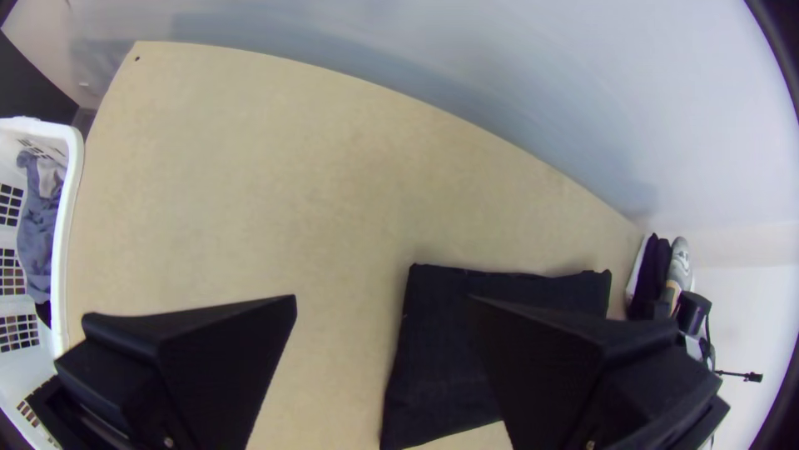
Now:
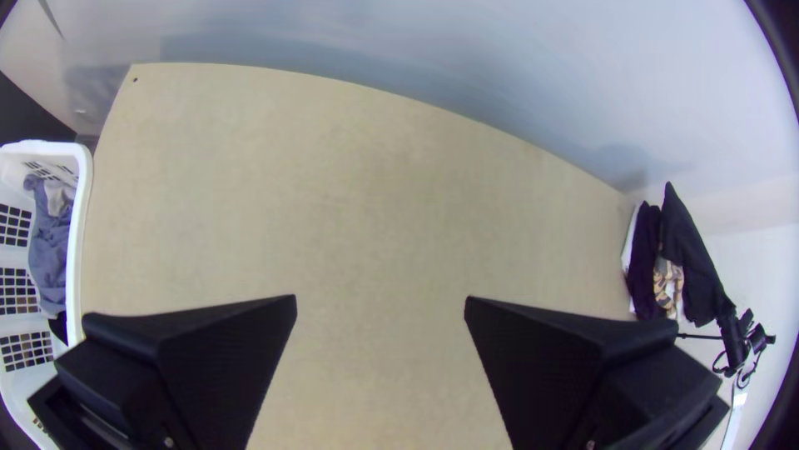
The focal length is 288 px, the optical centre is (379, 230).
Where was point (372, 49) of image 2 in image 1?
[388, 46]
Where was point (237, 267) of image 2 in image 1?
[231, 271]
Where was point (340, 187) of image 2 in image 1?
[346, 194]
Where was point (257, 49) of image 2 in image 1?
[267, 36]
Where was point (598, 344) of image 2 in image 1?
on the gripper
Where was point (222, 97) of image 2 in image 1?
[226, 86]
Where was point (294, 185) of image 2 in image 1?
[296, 187]
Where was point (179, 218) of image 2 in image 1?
[172, 214]
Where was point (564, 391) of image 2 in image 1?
on the gripper
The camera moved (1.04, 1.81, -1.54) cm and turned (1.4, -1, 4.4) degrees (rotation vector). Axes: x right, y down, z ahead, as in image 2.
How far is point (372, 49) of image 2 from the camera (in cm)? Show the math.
Match in image 1: (388, 46)
Lens distortion: too large to triangulate
Estimated depth ≈ 39.1 cm
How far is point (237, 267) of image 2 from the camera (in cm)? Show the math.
Match in image 1: (231, 271)
Lens distortion: too large to triangulate
Estimated depth ≈ 25.8 cm
